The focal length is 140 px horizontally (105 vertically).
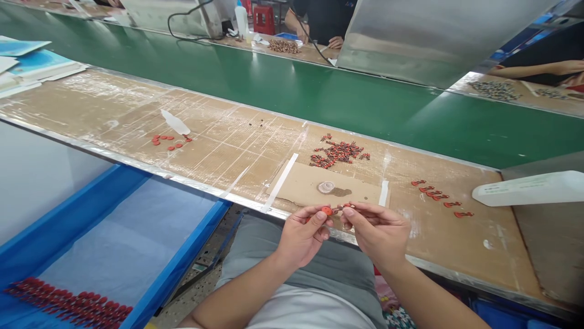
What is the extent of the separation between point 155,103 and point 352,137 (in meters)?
0.743

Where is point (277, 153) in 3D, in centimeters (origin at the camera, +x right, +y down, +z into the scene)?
(-3.3, -5.7, 43.5)

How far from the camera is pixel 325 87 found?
30.89 inches

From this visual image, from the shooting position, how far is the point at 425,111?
2.196 feet

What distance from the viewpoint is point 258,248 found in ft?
1.395

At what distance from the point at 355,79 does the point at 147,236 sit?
130.5 centimetres

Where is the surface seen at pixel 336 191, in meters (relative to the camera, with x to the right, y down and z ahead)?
(0.125, 0.082, 0.368)

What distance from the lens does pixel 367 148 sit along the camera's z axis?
47.2cm

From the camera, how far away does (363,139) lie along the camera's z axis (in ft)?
1.613

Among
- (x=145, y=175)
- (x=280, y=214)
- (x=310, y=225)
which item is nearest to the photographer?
(x=310, y=225)

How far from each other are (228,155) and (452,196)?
655mm

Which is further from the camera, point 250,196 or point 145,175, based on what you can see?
point 145,175

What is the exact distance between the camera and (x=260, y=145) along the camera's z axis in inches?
17.70

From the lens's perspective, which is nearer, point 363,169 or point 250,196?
point 250,196

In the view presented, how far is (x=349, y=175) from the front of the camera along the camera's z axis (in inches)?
16.04

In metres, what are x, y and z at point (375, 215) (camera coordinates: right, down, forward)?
(0.135, 0.098, 0.221)

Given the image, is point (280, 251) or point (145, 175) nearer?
point (280, 251)

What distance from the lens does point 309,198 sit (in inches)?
13.92

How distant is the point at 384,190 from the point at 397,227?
0.725 feet

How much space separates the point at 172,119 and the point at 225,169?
240 millimetres

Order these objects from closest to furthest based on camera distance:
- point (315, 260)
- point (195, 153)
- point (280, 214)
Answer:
point (280, 214) < point (315, 260) < point (195, 153)

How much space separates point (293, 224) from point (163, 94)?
78.6 cm

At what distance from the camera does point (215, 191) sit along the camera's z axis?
36.8 centimetres
